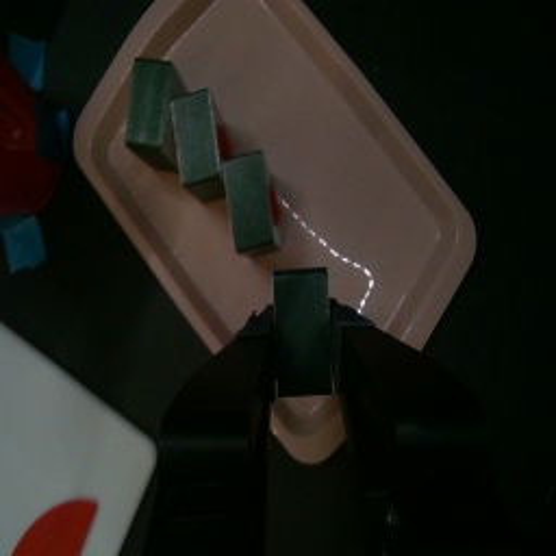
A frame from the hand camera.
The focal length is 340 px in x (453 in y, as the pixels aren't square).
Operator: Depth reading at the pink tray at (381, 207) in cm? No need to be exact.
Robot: About 20 cm.
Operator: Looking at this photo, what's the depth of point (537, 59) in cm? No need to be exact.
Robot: About 21 cm.
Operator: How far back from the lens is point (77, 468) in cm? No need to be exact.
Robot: About 20 cm.
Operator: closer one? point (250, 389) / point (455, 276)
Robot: Point (250, 389).
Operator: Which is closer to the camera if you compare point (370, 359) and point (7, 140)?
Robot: Point (370, 359).
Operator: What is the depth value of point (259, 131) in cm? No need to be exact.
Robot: About 21 cm.
